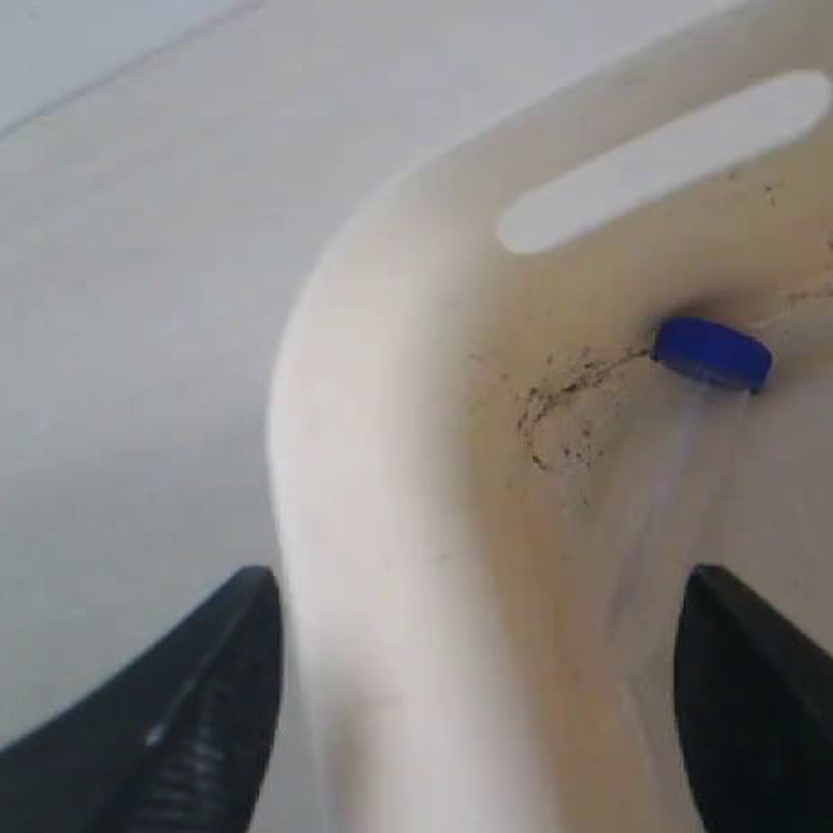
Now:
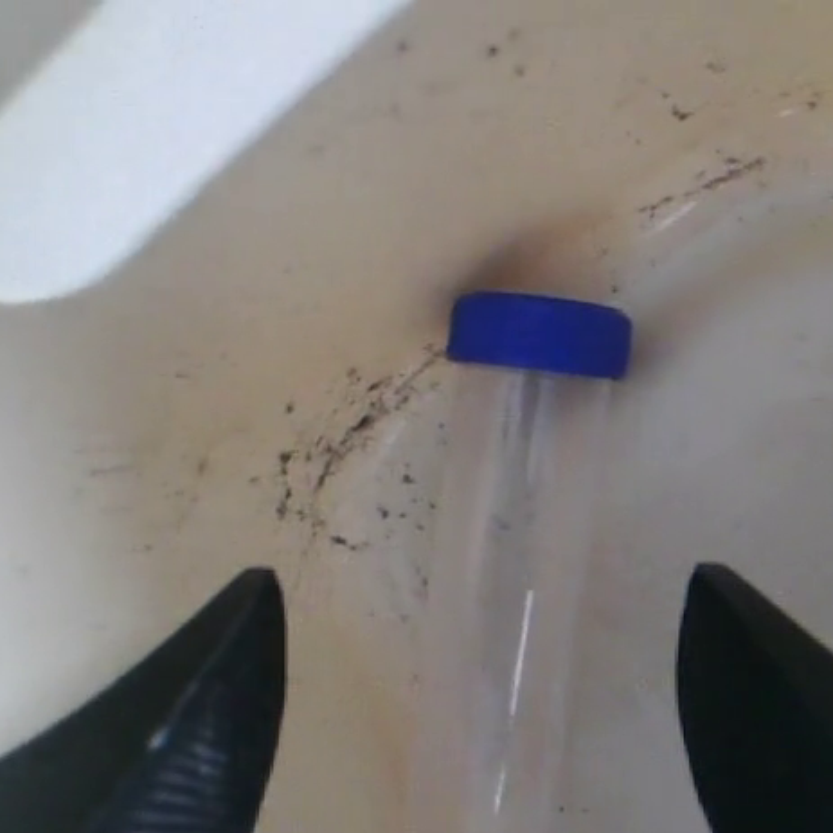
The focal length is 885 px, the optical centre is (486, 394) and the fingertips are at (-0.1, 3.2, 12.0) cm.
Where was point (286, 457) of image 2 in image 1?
[534, 391]
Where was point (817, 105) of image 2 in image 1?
out of view
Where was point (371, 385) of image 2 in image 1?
[587, 364]
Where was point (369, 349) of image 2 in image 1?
[600, 339]
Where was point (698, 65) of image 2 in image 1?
out of view
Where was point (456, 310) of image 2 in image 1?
[664, 326]
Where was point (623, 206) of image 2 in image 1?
[778, 291]
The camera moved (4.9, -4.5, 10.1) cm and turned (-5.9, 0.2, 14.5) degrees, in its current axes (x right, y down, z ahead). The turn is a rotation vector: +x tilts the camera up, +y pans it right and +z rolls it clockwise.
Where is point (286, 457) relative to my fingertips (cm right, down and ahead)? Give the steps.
Same point in image 1: (534, 391)
Lens distortion: small
With the camera's turn undone = (534, 391) rotated by (5.9, -0.2, -14.5) degrees = (517, 289)
Disparity in x = 517 − 286 = 231 px
Pixels from centre = 517 − 486 = 31 px
Depth = (focal length × move right − pixels from centre × move ahead) / disparity = (885 × 4.9 − 31 × 10.1) / 231 = (4336.5 − 313.1) / 231 = 4023.4 / 231 = 17.4 cm
Right of the camera = (x − centre x) × depth / focal length = (286 − 486) × 17.4 / 885 = -3.9 cm
Down from the camera = (y − centre y) × depth / focal length = (457 − 394) × 17.4 / 885 = 1.2 cm
From the fingertips = (right, down, depth) − fingertips = (-3.9, 1.2, 17.4) − (-0.1, 3.2, 12.0) = (-3.8, -2.0, 5.4) cm
If I closed now, would that point be between the fingertips? no
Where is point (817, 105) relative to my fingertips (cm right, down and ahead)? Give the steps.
Same point in image 1: out of view, so can't triangulate
Estimated depth ≈ 15.4 cm
Right of the camera = (x − centre x) × depth / focal length = (817 − 486) × 15.4 / 885 = 5.8 cm
Down from the camera = (y − centre y) × depth / focal length = (105 − 394) × 15.4 / 885 = -5.0 cm
From the fingertips = (right, down, depth) − fingertips = (5.8, -5.0, 15.4) − (-0.1, 3.2, 12.0) = (5.9, -8.2, 3.4) cm
If I closed now, would that point be between the fingertips? no
